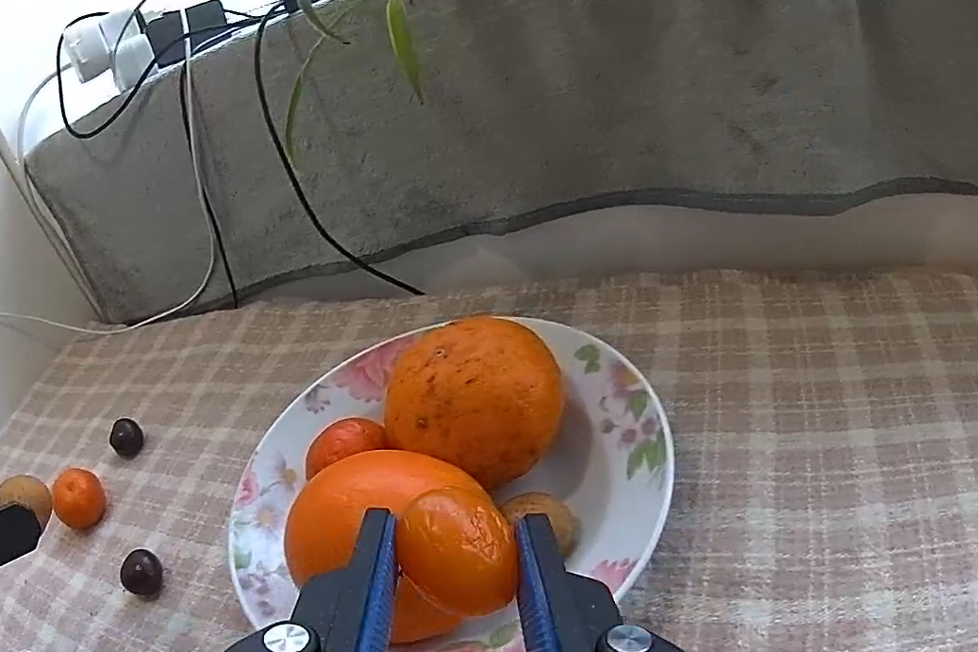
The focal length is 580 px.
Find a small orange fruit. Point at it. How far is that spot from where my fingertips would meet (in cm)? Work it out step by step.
Where the fingertips would meet: at (454, 541), depth ≈ 12.9 cm
Small orange fruit: at (460, 556), depth ≈ 11.0 cm
Ahead = object depth - fingertip depth = 11.0 - 12.9 = -1.9 cm
Right of the fingertips ≈ 0.1 cm
Down from the fingertips ≈ -0.3 cm
Distance = √(ahead² + right² + down²) = √((-1.9)² + 0.1² + (-0.3)²) = 1.9 cm
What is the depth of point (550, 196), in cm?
32.9
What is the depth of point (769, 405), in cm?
23.1
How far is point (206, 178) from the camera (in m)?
0.385
